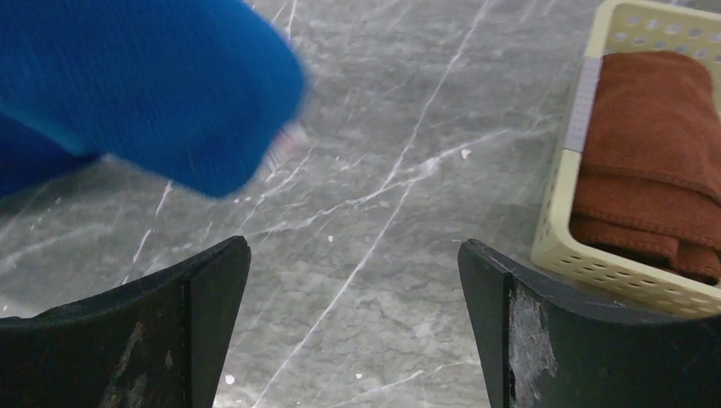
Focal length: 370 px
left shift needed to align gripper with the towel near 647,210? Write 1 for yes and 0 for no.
0

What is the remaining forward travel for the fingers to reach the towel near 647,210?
6.9 cm.

